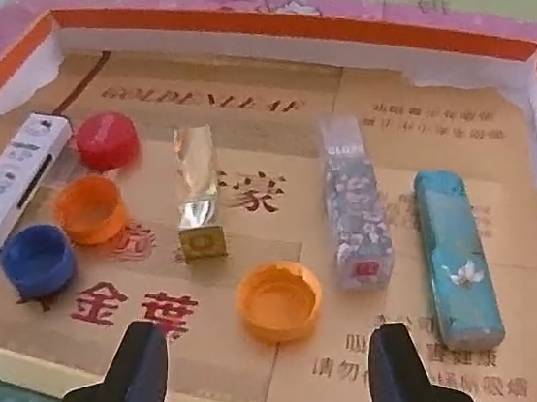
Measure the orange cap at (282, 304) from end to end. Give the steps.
Physical span: about 3.1 cm
Endpoints: (236, 304), (322, 304)
Span in pixels = 322 - 236 = 86 px
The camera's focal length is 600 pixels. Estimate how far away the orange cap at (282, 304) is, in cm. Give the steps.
Distance = focal length * physical span / span in pixels = 600 * 3.1 / 86 = 21.6 cm
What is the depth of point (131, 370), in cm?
10.2
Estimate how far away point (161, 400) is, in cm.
11.3
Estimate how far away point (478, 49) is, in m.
0.310
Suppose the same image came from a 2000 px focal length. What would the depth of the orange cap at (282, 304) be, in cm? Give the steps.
Distance = focal length * physical span / span in pixels = 2000 * 3.1 / 86 = 72.1 cm
